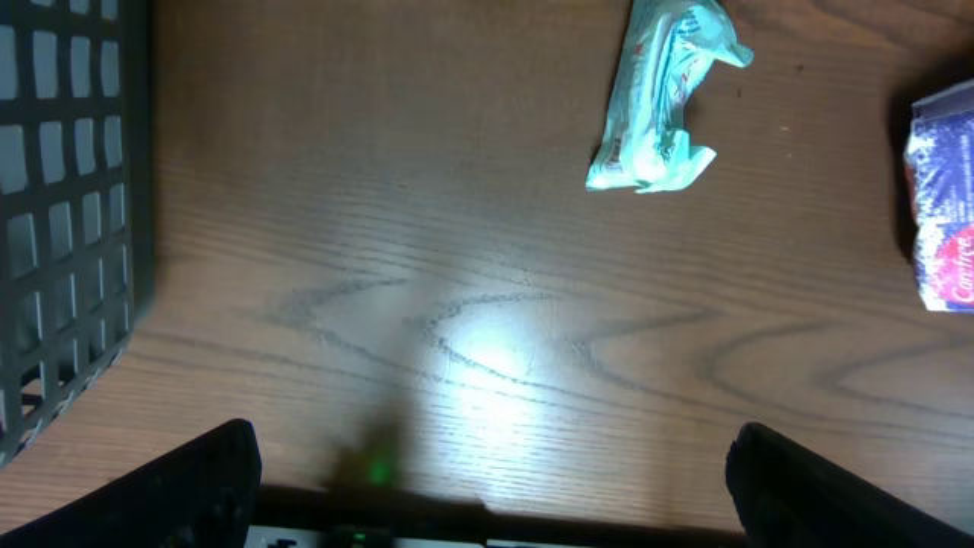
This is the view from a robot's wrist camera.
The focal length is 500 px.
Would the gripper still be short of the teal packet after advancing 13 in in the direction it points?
Nope

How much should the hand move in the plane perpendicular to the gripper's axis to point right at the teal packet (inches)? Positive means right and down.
3.8, -2.8

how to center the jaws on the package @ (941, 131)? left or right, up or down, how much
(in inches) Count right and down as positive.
10.5, -0.8

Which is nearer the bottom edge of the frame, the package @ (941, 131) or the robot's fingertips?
The robot's fingertips

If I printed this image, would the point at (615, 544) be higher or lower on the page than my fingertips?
Lower

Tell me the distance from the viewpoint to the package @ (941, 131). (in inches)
11.4

